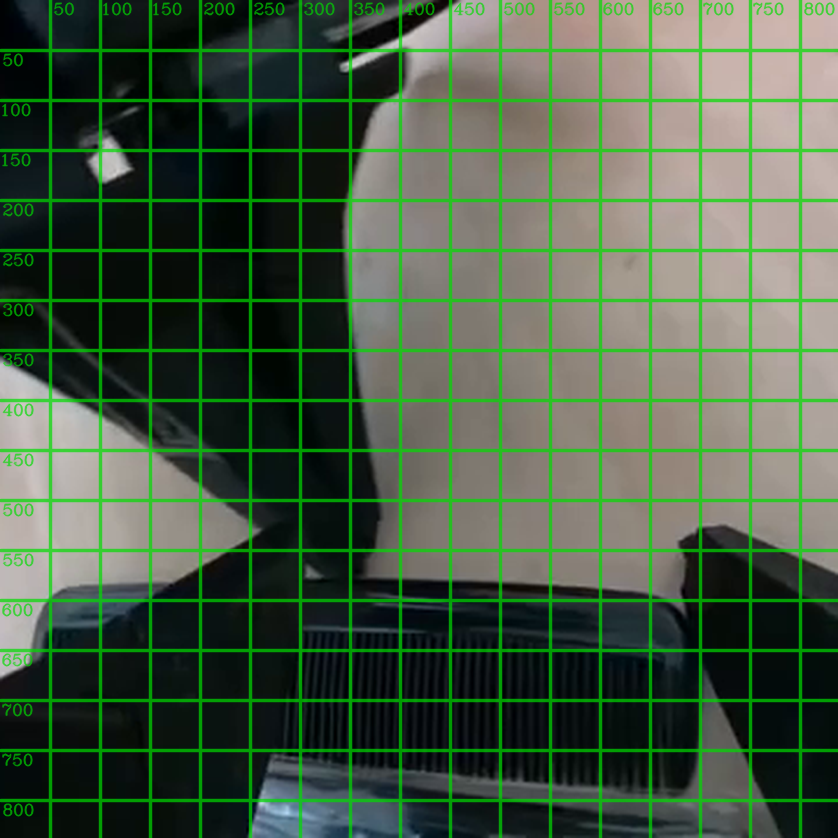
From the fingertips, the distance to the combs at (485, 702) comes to 21 mm.
